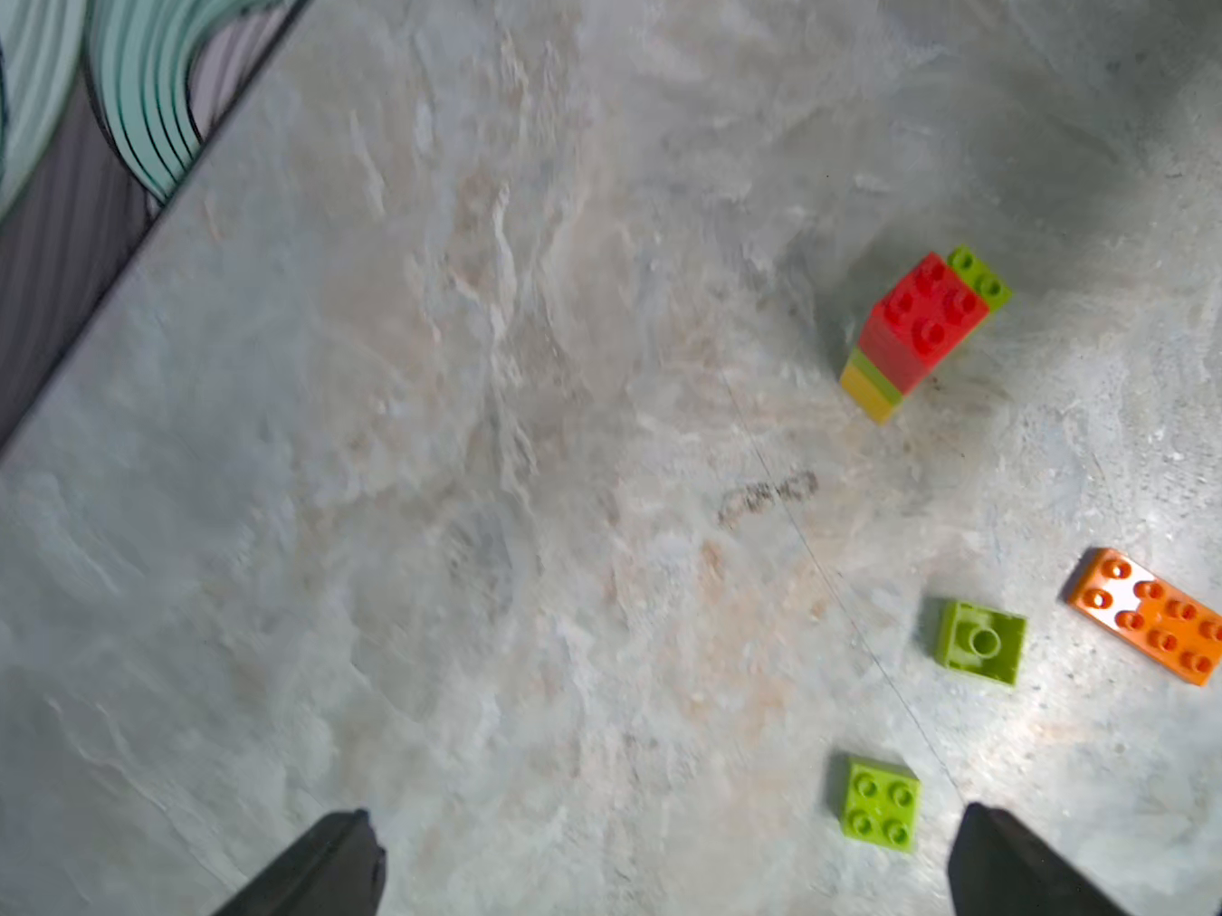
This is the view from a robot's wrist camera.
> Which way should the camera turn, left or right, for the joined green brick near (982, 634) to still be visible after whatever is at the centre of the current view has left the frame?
right
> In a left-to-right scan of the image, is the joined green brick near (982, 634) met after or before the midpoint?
after
